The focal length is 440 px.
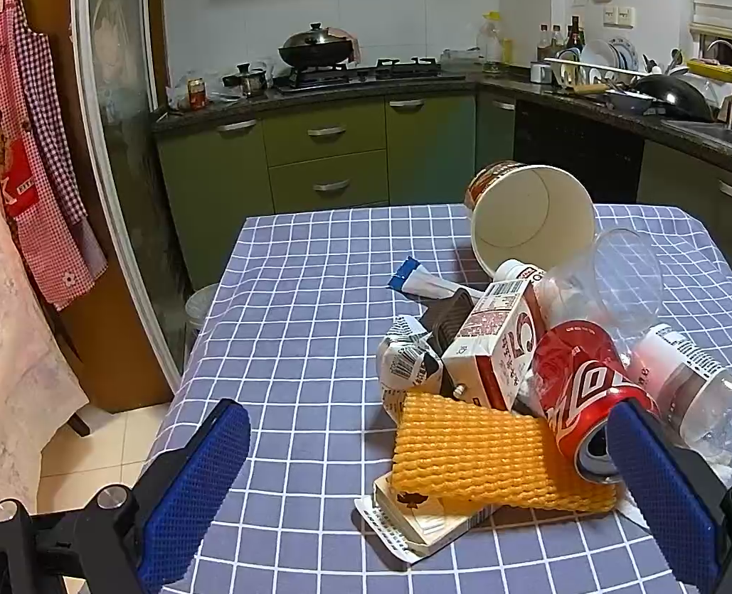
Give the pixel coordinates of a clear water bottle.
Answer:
[686, 382]

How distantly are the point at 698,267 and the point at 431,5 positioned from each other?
2001 mm

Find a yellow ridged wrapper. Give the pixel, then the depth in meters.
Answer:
(483, 460), 0.229 meters

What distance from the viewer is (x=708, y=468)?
6.6cm

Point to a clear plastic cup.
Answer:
[618,279]

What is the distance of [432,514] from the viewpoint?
0.747ft

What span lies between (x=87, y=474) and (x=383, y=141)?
5.167 feet

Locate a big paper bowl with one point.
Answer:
(529, 229)

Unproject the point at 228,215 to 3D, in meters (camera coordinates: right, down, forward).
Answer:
(-0.529, -0.304, 1.595)

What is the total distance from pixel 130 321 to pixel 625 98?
153.3 cm

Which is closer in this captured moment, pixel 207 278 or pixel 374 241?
pixel 374 241

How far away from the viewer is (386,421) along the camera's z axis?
0.31m

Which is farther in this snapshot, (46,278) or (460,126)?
(460,126)

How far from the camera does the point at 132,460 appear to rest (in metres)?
1.13

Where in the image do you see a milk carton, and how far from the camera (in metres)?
(494, 343), 0.278 metres

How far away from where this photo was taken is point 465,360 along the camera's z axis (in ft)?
0.92

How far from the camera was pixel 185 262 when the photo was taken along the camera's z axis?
5.605ft

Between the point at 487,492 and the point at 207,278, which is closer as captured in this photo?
the point at 487,492

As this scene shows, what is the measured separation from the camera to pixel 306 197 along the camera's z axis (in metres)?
1.65

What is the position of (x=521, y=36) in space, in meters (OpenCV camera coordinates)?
(0.745, -1.311, 1.806)

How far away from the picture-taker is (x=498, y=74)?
1799 mm

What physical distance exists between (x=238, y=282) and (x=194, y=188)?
1.18 meters

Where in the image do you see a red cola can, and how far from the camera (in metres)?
(590,396), 0.209 metres
